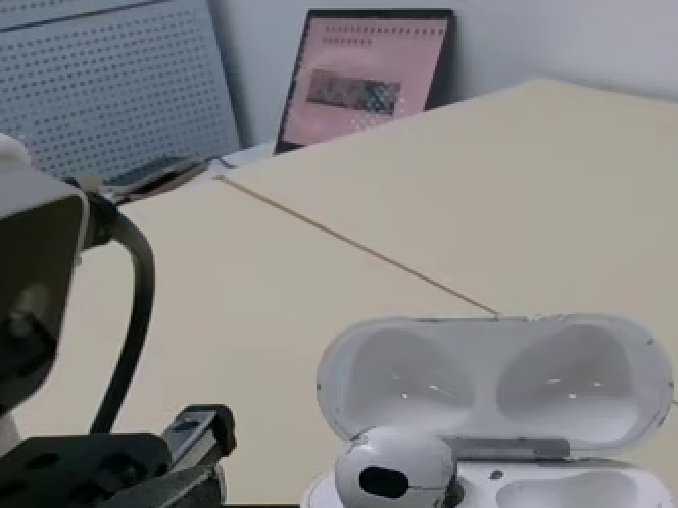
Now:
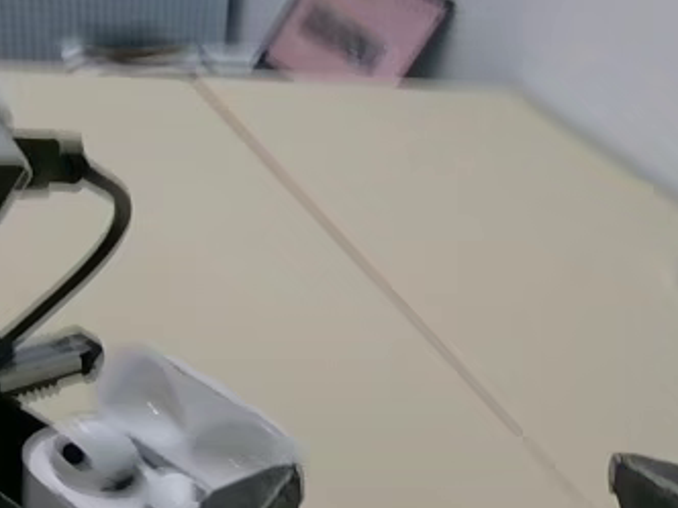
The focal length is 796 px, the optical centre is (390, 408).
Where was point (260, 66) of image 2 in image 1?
[279, 150]
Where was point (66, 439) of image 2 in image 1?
moved
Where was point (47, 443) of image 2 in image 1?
moved
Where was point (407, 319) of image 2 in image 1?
hidden
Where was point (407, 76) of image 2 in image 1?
[428, 106]
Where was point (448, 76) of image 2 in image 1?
[470, 94]
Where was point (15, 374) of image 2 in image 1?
moved
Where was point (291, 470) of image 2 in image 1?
on the gripper
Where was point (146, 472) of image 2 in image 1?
moved
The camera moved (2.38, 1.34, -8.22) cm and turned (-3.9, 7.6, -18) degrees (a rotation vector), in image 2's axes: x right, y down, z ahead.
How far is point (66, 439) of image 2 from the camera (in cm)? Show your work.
In image 1: it moved, so can't triangulate
Depth ~ 15.9 cm
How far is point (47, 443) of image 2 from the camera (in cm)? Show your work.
In image 1: it moved, so can't triangulate
Depth ~ 15.9 cm
